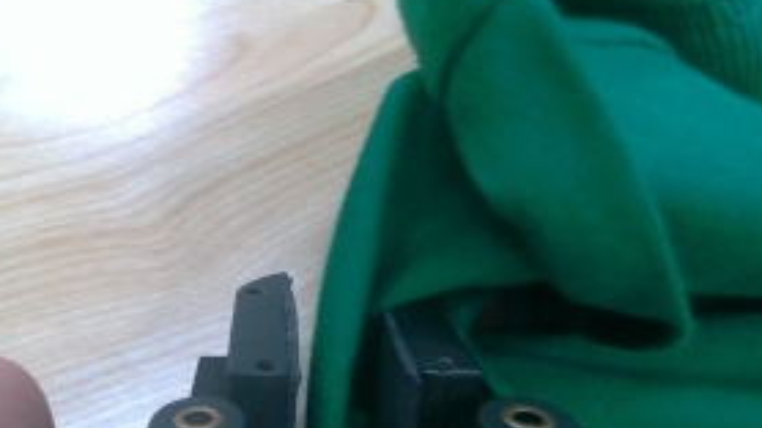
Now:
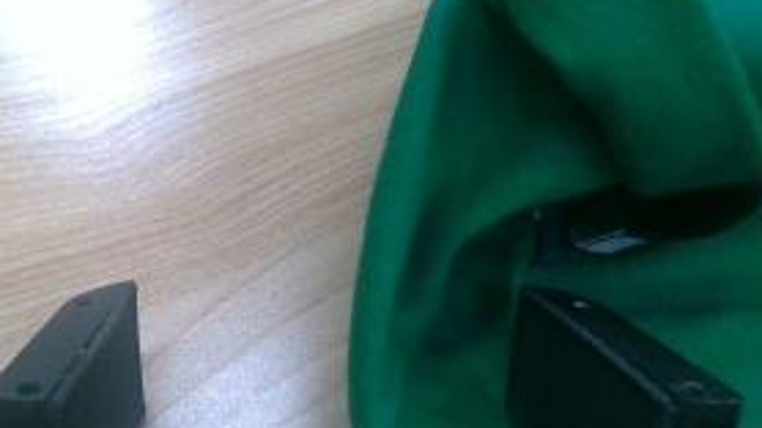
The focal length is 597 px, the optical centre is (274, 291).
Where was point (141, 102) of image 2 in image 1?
[195, 184]
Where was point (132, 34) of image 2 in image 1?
[181, 104]
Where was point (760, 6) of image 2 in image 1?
moved
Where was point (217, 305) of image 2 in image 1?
hidden
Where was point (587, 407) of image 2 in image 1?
on the gripper
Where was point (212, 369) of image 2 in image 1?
out of view
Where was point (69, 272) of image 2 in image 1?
[138, 380]
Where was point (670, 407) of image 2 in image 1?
on the gripper
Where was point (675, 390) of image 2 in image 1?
on the gripper
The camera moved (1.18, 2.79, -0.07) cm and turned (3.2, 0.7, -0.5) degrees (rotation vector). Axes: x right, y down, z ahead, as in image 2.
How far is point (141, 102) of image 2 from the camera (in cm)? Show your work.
In image 1: (195, 184)
Lens distortion: small
With the camera's turn undone = (195, 184) rotated by (-3.2, -0.7, 0.5) degrees = (189, 217)
Disparity in y = 217 - 102 = 115 px
Pixels from centre = 217 - 291 = -74 px
Depth = (focal length * move down - pixels from centre * move ahead) / disparity = (597 * 2.79 - (-74) * (-0.07)) / 115 = (1665.63 - 5.18) / 115 = 1660.45 / 115 = 14.4 cm
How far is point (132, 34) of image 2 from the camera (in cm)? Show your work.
In image 1: (181, 104)
Lens distortion: small
With the camera's turn undone = (181, 104) rotated by (-3.2, -0.7, 0.5) degrees = (177, 139)
Disparity in y = 139 - 34 = 105 px
Pixels from centre = 139 - 291 = -152 px
Depth = (focal length * move down - pixels from centre * move ahead) / disparity = (597 * 2.79 - (-152) * (-0.07)) / 105 = (1665.63 - 10.64) / 105 = 1654.99 / 105 = 15.8 cm
